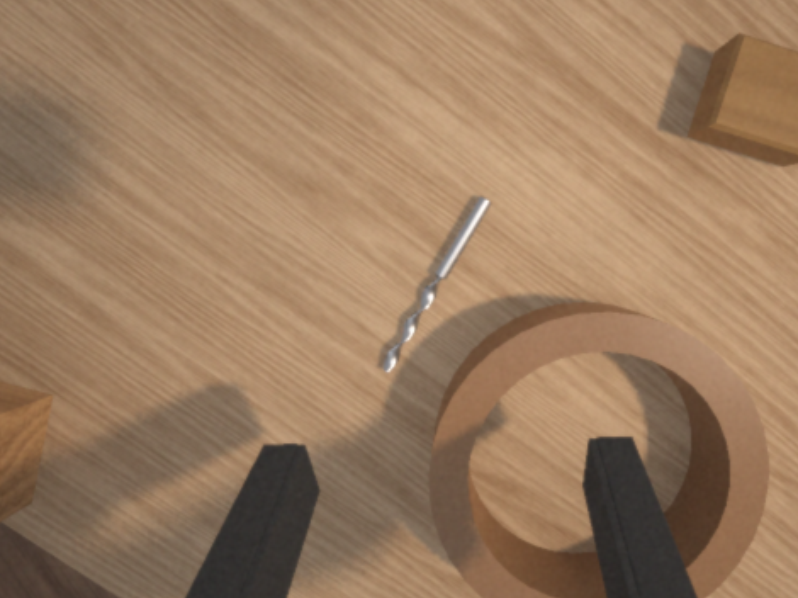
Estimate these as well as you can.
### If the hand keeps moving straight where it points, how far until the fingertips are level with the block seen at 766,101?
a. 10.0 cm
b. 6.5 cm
b. 6.5 cm

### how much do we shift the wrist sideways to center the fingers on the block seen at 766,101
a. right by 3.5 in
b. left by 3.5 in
a. right by 3.5 in

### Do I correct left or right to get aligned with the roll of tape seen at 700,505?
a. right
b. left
a. right

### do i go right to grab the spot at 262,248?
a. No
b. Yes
a. No

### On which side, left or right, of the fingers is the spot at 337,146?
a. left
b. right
a. left

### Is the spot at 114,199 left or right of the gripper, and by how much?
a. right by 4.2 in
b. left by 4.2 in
b. left by 4.2 in

